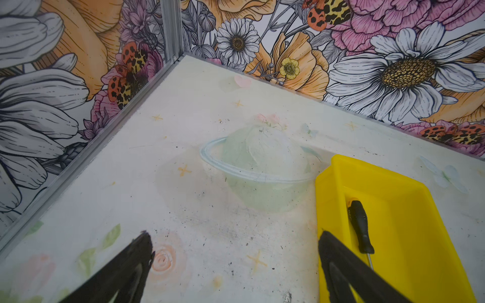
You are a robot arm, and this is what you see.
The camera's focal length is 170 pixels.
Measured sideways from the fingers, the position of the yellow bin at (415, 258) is 30.0 centimeters right.
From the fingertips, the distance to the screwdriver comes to 30.8 centimeters.
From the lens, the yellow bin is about 28.5 centimeters away.
